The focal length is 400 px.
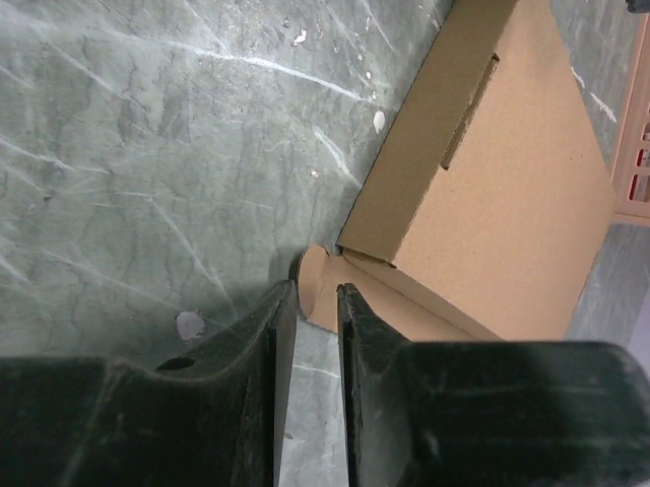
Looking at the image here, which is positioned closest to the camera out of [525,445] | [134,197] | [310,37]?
[525,445]

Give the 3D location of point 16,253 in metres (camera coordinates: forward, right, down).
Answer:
(0.098, -0.079, 0.003)

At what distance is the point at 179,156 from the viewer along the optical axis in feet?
0.385

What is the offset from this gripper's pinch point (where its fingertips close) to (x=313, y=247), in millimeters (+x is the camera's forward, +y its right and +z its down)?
(6, -4, -14)

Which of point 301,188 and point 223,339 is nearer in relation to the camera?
point 223,339

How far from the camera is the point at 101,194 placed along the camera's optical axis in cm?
10.7

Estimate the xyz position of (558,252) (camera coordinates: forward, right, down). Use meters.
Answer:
(0.229, 0.130, 0.007)

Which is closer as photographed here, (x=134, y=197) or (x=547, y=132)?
(x=134, y=197)

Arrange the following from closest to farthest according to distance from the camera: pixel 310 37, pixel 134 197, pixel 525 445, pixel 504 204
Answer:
pixel 525 445 → pixel 134 197 → pixel 310 37 → pixel 504 204

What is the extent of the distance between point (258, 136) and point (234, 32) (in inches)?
1.23

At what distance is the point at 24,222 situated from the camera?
9.8cm

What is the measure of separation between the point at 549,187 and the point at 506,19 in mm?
90

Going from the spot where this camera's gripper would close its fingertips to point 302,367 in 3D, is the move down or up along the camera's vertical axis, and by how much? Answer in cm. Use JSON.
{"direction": "down", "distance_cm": 3.7}

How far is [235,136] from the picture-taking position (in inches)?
4.99

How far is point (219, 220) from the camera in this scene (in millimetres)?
130

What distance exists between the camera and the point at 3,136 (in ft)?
0.301

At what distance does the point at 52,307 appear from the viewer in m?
0.106

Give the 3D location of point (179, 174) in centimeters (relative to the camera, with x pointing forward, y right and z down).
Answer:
(11.9, -4.6, -2.0)

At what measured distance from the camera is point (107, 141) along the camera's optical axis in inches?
4.13

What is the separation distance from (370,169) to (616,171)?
0.283m

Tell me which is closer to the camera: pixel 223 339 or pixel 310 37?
pixel 223 339

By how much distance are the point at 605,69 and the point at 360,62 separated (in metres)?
0.245

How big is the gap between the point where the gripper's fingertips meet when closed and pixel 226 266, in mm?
36

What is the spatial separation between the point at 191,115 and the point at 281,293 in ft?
0.200

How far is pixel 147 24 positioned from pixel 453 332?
200 millimetres

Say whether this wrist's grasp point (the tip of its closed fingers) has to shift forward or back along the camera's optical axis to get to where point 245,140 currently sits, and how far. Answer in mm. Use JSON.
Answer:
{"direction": "back", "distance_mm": 20}

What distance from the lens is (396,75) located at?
16.4 centimetres
